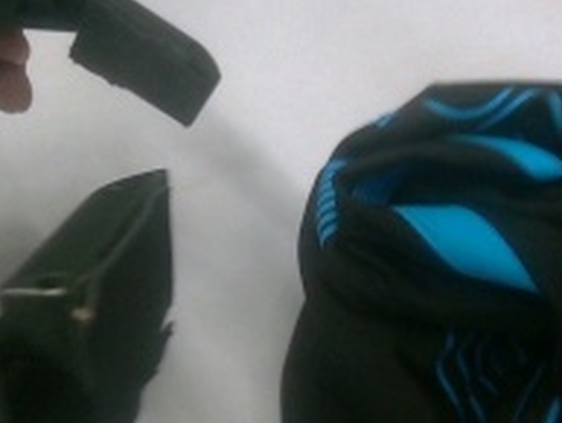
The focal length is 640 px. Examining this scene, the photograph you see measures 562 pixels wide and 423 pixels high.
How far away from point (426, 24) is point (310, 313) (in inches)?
8.45

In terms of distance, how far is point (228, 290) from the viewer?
23.2 centimetres

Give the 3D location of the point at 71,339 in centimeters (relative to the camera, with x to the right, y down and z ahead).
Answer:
(-2.4, 1.5, 7.5)

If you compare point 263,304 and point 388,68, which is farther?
point 388,68

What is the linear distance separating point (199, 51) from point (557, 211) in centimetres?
10.4

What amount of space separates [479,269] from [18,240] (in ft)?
0.629

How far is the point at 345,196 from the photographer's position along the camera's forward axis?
15.5 cm

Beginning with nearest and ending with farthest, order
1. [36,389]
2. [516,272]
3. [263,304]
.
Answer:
[36,389]
[516,272]
[263,304]

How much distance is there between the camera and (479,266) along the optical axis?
0.138 meters

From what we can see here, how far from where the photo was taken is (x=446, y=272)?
142 millimetres

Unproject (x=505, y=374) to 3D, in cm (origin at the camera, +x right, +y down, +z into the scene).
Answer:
(6.3, 4.6, 17.6)

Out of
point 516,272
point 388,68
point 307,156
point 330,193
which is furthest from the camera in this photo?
point 388,68

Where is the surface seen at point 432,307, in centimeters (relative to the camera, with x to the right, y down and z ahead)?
(3.6, 2.3, 15.1)

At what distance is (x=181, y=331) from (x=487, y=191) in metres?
0.120

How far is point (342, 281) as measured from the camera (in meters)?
0.164

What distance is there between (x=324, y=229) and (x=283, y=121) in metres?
0.140

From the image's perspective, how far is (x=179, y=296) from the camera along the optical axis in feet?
0.762

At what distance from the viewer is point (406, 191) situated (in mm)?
153

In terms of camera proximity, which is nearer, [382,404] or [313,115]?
[382,404]

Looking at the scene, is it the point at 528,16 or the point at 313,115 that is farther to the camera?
the point at 528,16

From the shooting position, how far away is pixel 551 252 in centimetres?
13.0

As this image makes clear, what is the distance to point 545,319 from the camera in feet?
0.428

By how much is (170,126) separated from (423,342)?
178mm
